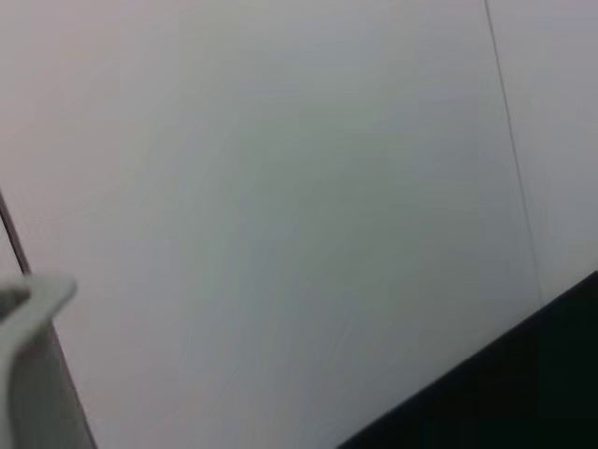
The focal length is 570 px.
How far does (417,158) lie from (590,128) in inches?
7.73

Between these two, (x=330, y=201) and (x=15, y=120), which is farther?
(x=330, y=201)

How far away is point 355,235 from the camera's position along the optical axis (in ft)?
1.295

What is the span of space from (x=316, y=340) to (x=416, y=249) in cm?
10.3

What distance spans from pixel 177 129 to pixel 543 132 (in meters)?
0.311

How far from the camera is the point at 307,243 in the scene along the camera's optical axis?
14.83 inches

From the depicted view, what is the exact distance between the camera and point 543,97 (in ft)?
1.541

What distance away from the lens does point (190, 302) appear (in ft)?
1.120

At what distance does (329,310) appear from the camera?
0.391 meters

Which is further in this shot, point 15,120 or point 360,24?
point 360,24

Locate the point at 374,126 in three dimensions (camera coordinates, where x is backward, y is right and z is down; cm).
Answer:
(-39.1, 5.6, -6.9)

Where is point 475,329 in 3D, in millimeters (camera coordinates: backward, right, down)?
(-463, 147, 83)

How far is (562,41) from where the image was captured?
47.3 cm

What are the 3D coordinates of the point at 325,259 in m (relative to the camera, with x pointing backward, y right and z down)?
(-0.385, 0.022, 0.022)

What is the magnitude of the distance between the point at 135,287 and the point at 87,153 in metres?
0.079

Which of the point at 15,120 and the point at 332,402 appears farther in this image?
the point at 332,402

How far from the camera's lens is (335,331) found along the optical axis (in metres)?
0.397

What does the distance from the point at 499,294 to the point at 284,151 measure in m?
0.232

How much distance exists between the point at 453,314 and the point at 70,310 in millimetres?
284

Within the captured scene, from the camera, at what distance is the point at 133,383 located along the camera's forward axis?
331 millimetres

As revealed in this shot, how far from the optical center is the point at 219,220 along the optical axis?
344 mm
